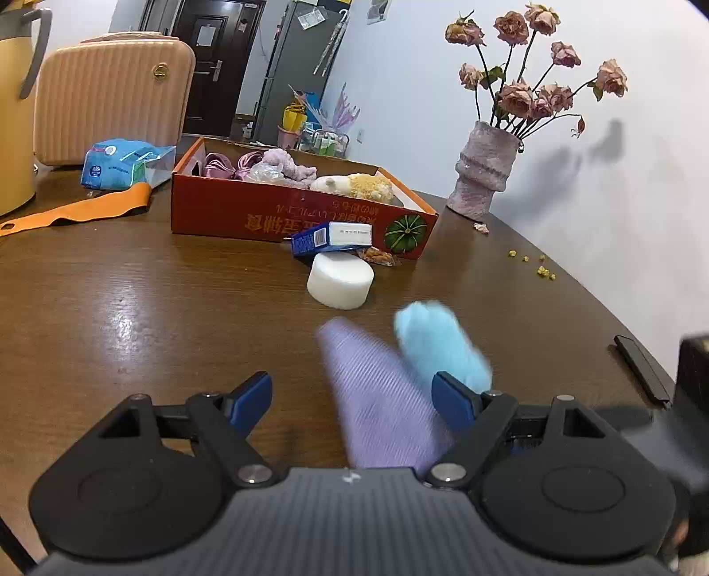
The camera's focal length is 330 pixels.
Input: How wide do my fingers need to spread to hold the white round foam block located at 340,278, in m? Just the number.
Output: 0.06
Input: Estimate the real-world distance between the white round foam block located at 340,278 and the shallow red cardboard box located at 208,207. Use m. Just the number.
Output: 0.17
